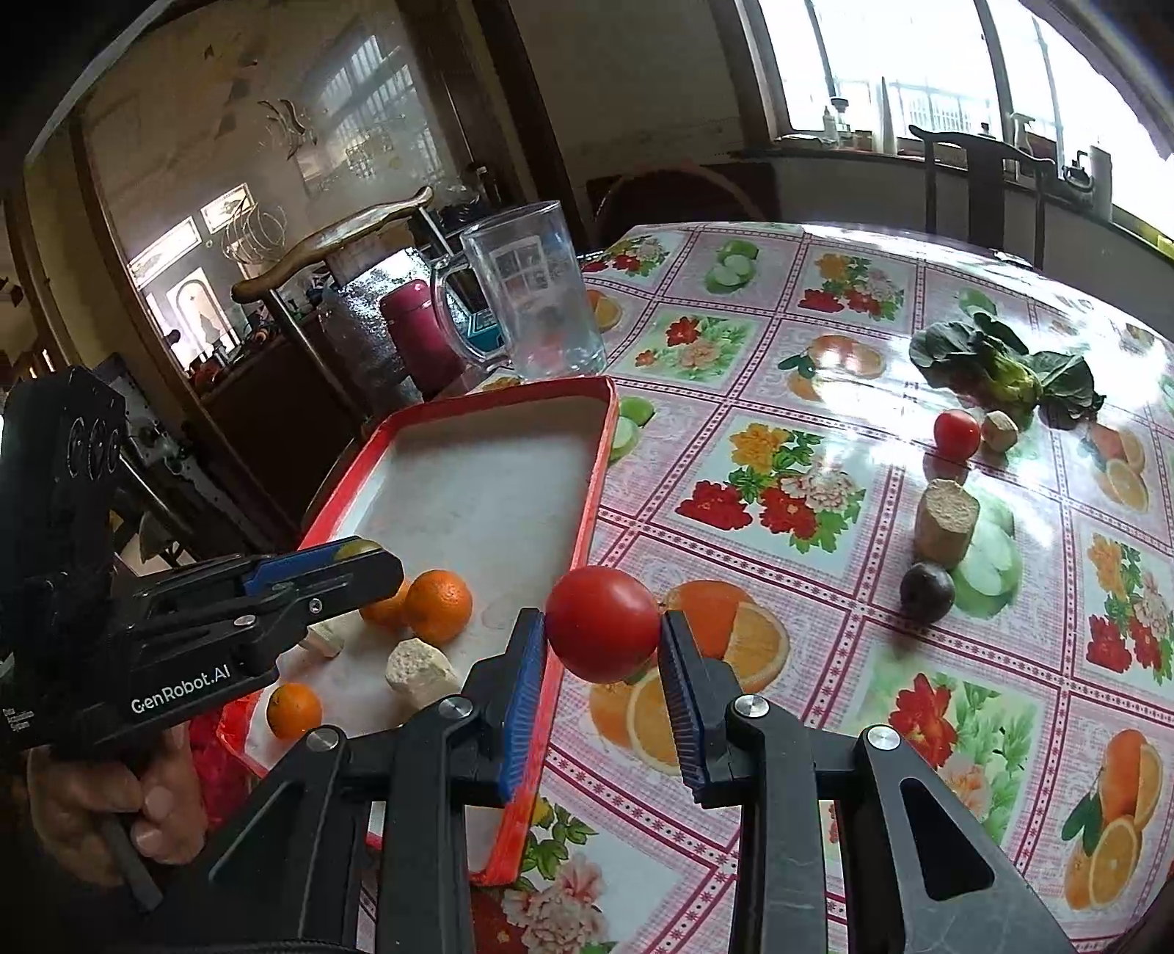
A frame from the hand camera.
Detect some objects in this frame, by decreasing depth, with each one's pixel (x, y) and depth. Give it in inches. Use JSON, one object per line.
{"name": "wooden chair", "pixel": [684, 192], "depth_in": 53.9}
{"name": "red and white tray", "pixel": [500, 490], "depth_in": 11.5}
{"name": "glass mug", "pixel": [523, 259], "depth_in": 11.4}
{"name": "orange fruit", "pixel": [437, 605], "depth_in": 8.1}
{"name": "orange fruit", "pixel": [709, 607], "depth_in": 7.9}
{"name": "orange fruit", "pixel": [607, 702], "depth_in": 7.1}
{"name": "orange fruit", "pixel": [293, 709], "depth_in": 7.1}
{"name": "orange fruit", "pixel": [758, 649], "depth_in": 7.1}
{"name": "beige vegetable chunk", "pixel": [418, 671], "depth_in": 7.0}
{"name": "orange fruit", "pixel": [649, 733], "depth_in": 6.6}
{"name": "beige vegetable chunk", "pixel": [946, 517], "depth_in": 6.4}

